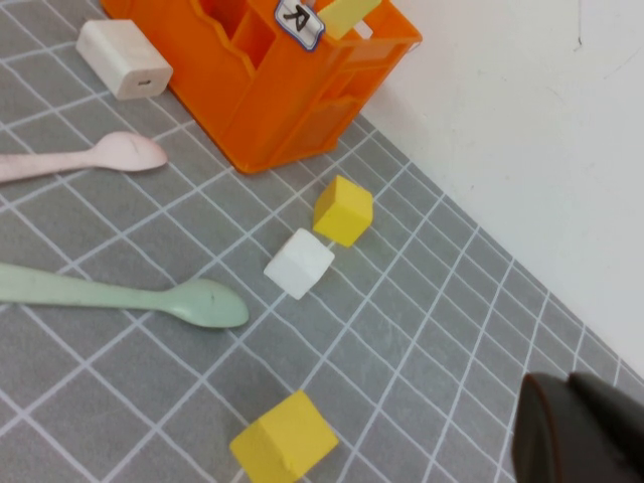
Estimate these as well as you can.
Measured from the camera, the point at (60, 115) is 40.9 centimeters away.
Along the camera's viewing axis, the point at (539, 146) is 59.4 centimeters out.
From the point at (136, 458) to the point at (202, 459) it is 3.4 centimeters.
